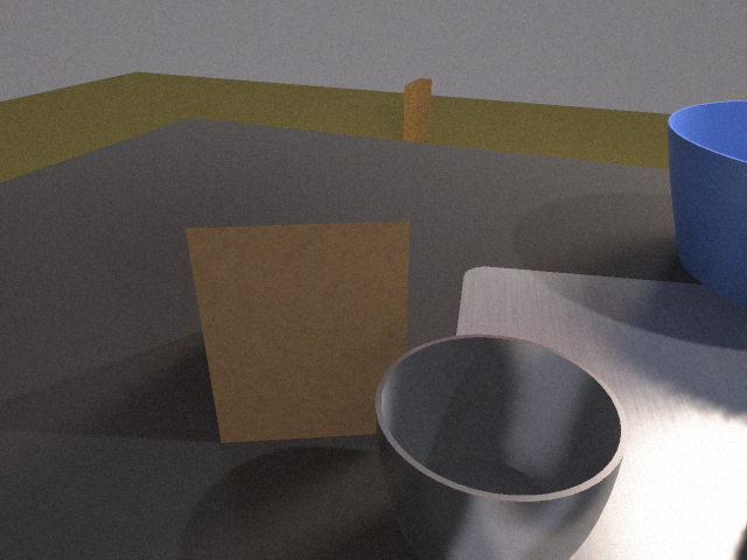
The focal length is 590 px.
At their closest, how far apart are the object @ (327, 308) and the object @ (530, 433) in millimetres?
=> 18
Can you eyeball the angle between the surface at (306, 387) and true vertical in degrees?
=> 0
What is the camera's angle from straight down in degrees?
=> 61
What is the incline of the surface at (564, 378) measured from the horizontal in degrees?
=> 88
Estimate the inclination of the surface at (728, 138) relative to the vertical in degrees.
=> 15
